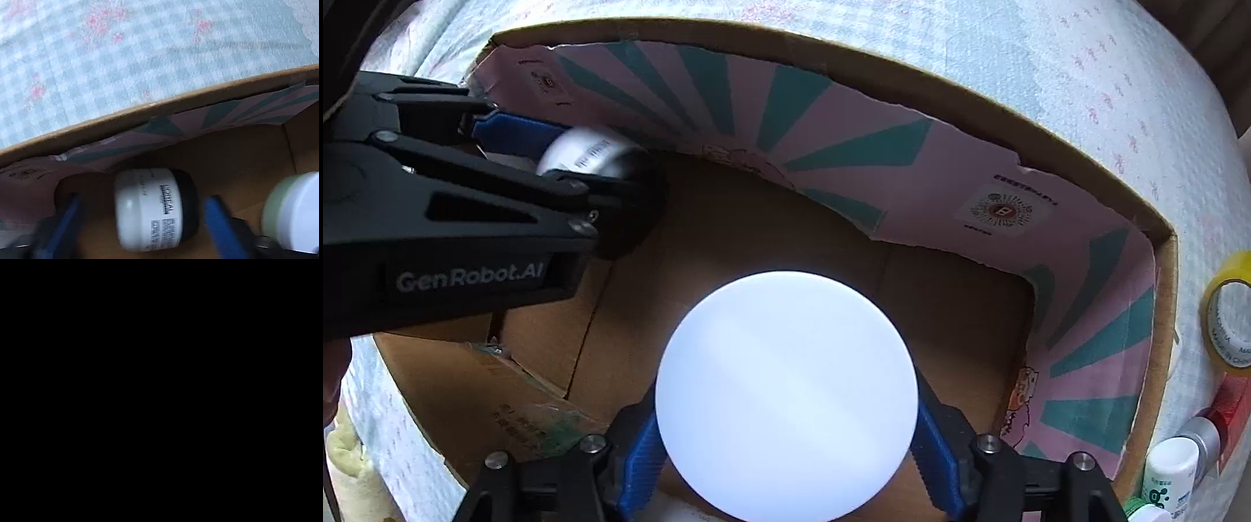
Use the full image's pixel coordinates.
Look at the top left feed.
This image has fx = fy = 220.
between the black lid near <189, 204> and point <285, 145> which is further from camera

Looks like point <285, 145>.

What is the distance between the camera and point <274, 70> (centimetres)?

Somewhere near 18.9 cm.

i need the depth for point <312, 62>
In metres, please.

0.194 m from the camera.

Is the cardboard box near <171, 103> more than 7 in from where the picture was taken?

no

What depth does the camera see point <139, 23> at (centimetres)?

I'd say 19.0 cm.

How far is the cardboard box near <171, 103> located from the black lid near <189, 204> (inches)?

It's about 2.8 in.

